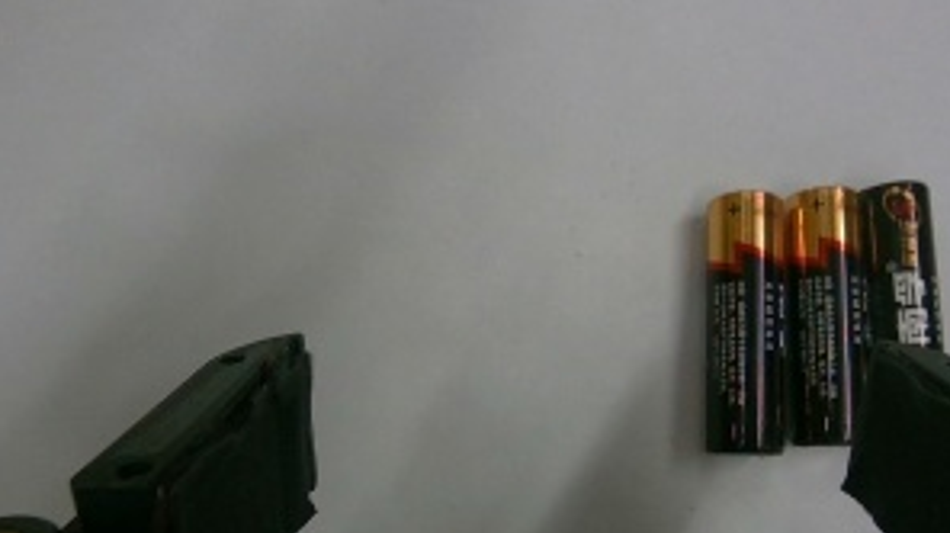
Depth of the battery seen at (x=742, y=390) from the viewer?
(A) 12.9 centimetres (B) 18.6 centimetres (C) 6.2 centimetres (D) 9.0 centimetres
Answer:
A
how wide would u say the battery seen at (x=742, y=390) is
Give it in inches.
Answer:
0.6 inches
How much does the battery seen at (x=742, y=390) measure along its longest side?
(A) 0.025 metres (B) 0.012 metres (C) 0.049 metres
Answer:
C
